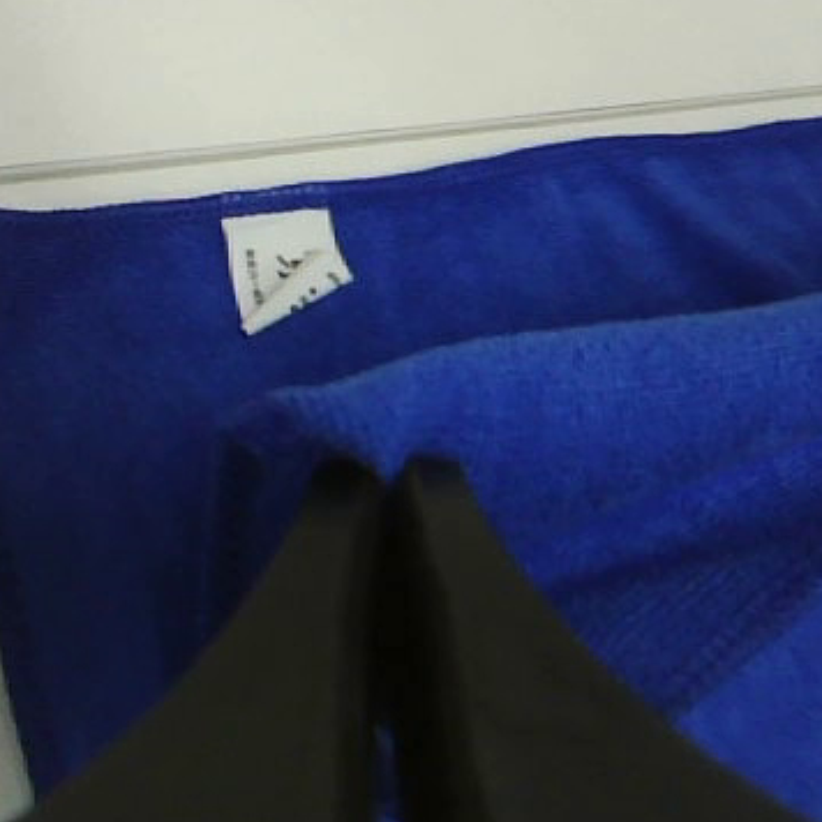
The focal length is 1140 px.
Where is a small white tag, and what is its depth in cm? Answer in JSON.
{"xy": [285, 259], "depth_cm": 24.3}
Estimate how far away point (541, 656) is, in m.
0.08
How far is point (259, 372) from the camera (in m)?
0.23
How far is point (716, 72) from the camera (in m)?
0.32
